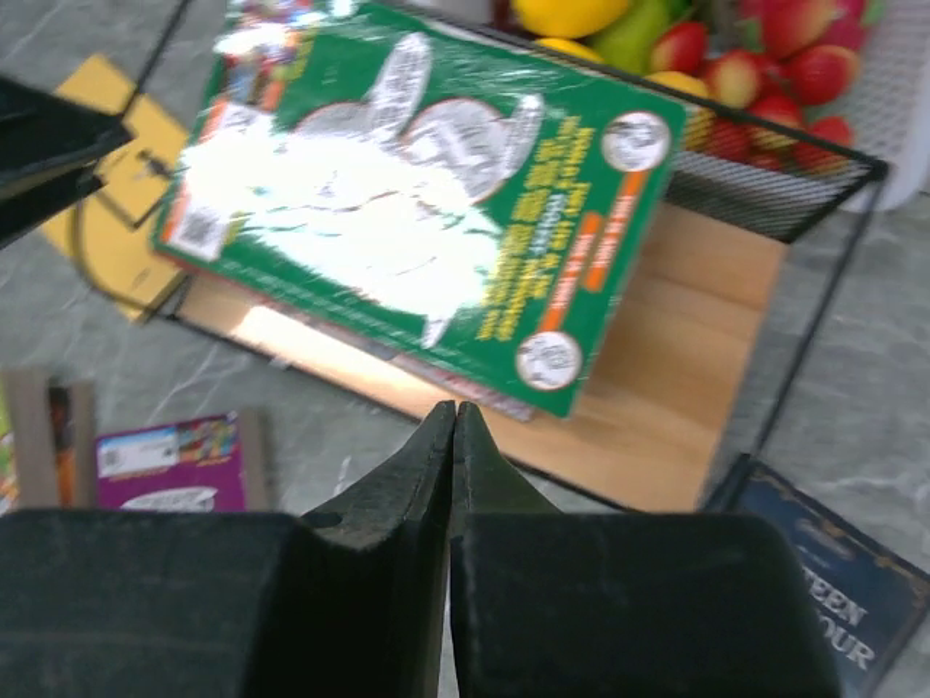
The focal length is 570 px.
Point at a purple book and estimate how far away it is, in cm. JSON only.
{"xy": [201, 464], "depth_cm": 43.8}
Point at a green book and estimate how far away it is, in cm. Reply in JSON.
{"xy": [430, 188], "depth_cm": 23.3}
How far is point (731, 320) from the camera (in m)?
0.281
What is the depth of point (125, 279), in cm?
48.4
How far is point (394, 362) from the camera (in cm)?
26.8
